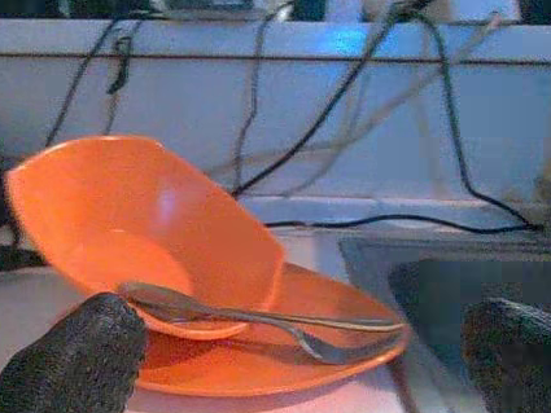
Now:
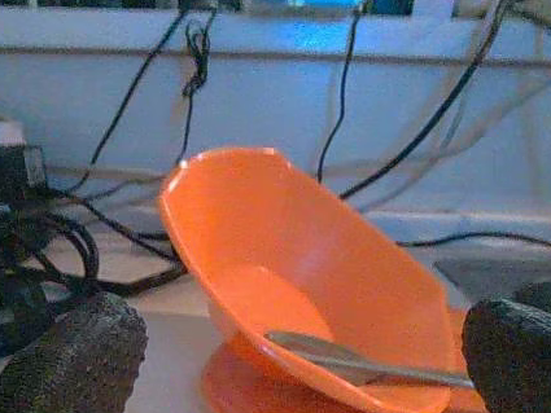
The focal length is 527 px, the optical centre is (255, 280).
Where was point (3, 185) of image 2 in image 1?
out of view
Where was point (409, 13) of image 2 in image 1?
[321, 17]
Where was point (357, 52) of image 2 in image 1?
[265, 53]
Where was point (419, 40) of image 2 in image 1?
[320, 41]
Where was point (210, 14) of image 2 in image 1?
[138, 22]
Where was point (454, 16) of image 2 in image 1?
[362, 19]
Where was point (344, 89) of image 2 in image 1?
[255, 86]
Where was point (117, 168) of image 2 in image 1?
hidden
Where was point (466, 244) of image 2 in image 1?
[380, 225]
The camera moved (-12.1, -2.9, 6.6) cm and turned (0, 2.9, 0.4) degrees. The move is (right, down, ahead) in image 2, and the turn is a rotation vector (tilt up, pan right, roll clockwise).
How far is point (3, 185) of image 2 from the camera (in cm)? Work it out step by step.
Match in image 1: out of view, so can't triangulate
Estimated depth ≈ 49.4 cm
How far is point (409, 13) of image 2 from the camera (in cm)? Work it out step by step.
Match in image 1: (321, 17)
Lens distortion: small
With the camera's turn undone = (321, 17) rotated by (0, -2.9, -0.4) degrees = (292, 18)
Parallax in x = 292 - 409 = -117 px
Pixels from centre = 292 - 255 = 37 px
Depth = (focal length × move right - pixels from centre × move ahead) / parallax = (527 × (-12.1) - 37 × 6.6) / (-117) = (-6376.7 - 244.2) / (-117) = -6620.9 / (-117) = 56.6 cm
